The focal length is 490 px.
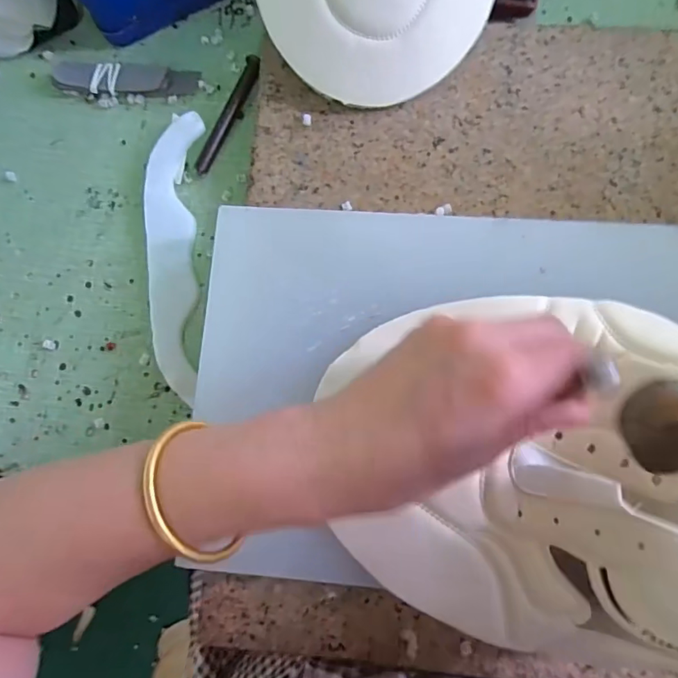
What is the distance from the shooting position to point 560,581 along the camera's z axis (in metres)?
0.219

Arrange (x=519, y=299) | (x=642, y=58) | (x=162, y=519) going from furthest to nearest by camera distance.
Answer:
(x=642, y=58), (x=519, y=299), (x=162, y=519)

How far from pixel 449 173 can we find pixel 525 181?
4.7cm

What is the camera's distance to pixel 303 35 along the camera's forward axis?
294 mm

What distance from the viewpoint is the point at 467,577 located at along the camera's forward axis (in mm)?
239

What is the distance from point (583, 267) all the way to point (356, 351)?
133 millimetres

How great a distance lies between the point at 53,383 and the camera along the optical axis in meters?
0.321

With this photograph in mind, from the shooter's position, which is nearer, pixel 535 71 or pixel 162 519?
pixel 162 519

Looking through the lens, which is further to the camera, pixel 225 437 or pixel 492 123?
pixel 492 123

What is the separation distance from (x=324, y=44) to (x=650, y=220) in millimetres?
223

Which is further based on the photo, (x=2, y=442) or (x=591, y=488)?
(x=2, y=442)

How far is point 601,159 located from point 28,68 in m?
0.396

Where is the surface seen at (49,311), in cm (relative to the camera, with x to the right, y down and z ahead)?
(-19.4, -1.8, 32.9)

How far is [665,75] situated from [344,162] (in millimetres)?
207

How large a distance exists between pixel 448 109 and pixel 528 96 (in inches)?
2.01

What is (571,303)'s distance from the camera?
260 millimetres

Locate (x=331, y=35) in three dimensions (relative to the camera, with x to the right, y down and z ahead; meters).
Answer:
(-0.004, -0.182, 0.293)

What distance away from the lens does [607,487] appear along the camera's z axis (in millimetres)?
208

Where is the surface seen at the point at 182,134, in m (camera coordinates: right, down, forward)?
(-0.105, -0.138, 0.329)

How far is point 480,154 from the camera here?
307mm

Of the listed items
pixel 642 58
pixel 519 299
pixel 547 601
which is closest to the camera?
pixel 547 601

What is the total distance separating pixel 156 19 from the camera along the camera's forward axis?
0.348 metres

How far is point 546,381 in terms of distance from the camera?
0.603 feet
